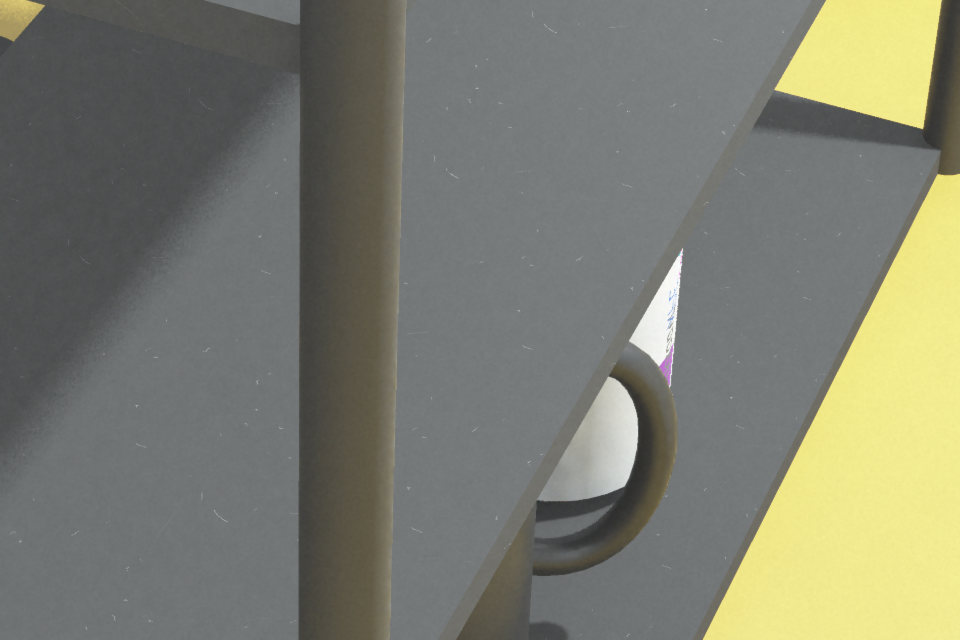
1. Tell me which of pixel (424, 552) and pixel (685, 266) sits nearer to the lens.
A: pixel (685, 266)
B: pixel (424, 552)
B
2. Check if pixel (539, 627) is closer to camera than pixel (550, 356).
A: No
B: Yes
A
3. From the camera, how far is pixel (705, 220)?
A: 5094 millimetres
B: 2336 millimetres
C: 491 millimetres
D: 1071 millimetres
D
